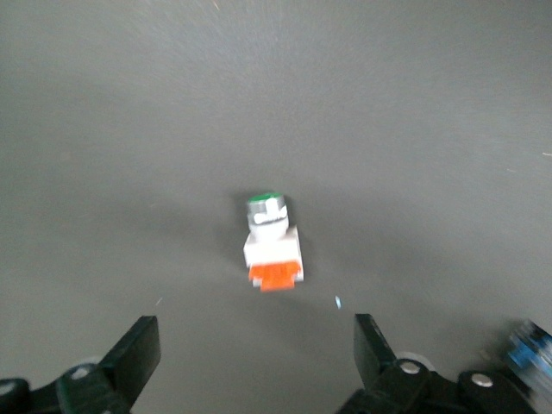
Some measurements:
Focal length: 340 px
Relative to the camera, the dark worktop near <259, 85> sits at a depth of 22.8cm.
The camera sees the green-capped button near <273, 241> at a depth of 22.9cm.
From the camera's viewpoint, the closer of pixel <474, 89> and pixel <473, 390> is pixel <473, 390>.
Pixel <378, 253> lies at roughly 25.6cm from the camera.
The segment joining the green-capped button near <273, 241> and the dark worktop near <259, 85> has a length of 10.7cm.
